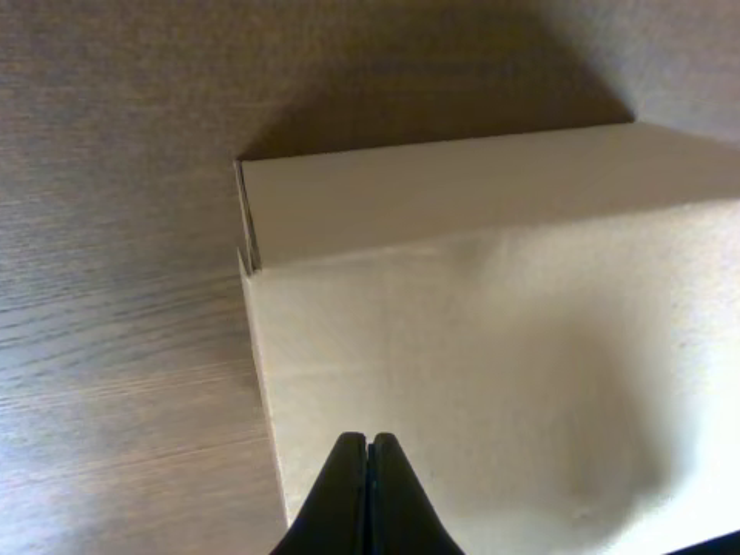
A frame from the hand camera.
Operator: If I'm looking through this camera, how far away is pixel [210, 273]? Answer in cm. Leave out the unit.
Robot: 21.9
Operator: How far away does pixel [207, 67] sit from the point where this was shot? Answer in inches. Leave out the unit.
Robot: 7.1
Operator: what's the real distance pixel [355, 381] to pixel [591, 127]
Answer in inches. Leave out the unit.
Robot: 7.1
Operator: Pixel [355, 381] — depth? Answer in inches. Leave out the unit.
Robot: 5.2
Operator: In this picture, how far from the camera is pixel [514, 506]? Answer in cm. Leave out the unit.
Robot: 15.8
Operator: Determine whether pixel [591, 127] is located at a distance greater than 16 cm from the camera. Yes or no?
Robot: Yes.
